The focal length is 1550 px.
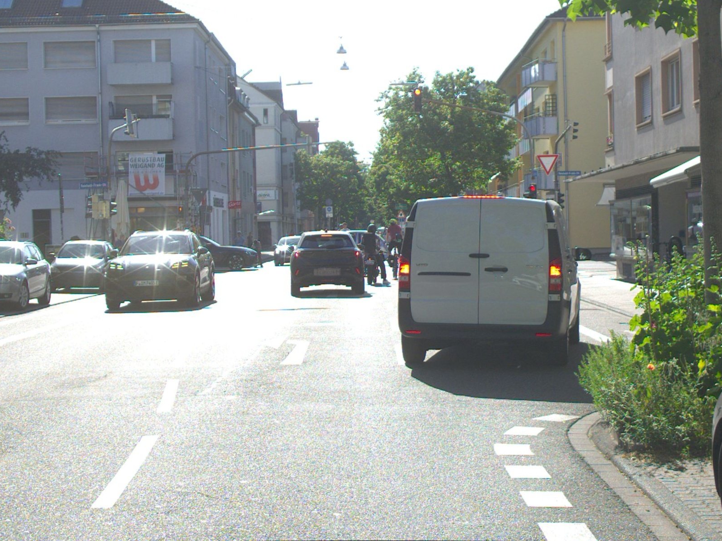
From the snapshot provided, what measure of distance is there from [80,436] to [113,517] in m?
3.49

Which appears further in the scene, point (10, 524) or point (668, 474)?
point (668, 474)

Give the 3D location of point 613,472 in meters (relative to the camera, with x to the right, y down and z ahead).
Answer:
(1.68, 1.33, 10.25)

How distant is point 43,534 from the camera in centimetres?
805

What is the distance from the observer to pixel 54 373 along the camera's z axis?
17.8m

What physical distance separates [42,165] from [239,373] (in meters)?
58.0

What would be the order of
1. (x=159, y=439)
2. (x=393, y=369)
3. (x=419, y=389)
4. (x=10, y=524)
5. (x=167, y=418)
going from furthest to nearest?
(x=393, y=369)
(x=419, y=389)
(x=167, y=418)
(x=159, y=439)
(x=10, y=524)

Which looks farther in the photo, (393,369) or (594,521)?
(393,369)

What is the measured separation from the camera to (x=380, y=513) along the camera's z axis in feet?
28.2

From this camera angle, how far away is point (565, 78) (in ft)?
259

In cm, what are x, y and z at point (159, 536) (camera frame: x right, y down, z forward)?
(-103, 135, 792)

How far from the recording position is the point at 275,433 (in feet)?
39.0

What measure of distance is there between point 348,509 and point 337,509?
0.06m

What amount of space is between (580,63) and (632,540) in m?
72.3

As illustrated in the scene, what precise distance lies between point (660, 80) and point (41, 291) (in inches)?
693

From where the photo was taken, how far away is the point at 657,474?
9964 mm

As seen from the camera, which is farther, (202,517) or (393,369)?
(393,369)

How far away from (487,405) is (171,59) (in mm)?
66943

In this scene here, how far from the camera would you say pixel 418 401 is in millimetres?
14241

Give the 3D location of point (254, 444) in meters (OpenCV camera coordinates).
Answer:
(-0.78, 1.26, 11.34)

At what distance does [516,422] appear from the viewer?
12645 mm

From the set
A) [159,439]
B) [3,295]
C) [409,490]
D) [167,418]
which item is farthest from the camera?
[3,295]

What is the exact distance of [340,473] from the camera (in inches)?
399
